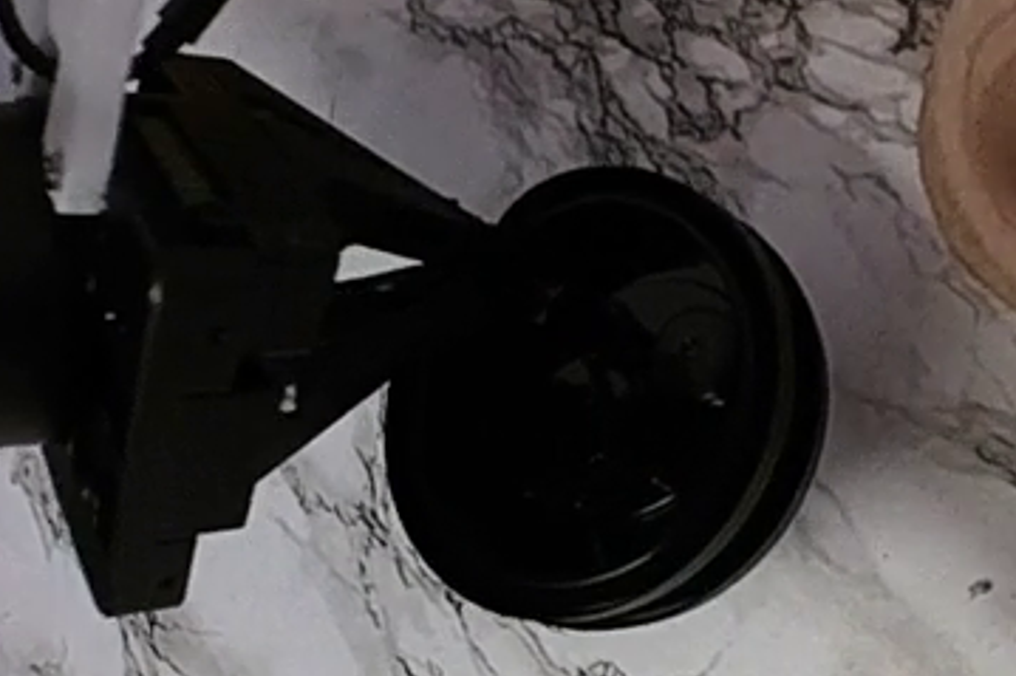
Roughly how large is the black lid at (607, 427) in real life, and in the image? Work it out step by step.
Physical size ≈ 8.6 cm
Endpoints: (487, 610), (741, 225)
Apparent size = √((741 - 487)² + (610 - 225)²) = 461 px
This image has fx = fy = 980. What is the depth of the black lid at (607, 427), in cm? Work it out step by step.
Depth = focal length × physical size / apparent size = 980 × 8.6 / 461 = 18.3 cm
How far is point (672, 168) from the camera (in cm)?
24.6
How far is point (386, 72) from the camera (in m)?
0.307
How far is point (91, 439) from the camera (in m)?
0.132
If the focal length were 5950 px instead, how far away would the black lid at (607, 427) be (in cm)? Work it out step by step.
Depth = focal length × physical size / apparent size = 5950 × 8.6 / 461 = 111.0 cm
